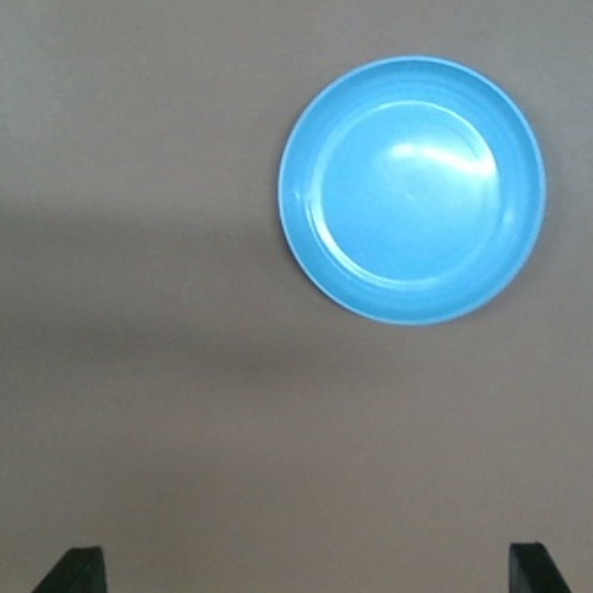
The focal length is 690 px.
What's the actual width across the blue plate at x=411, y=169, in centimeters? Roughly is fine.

20

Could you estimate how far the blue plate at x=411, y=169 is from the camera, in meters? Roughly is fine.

0.52

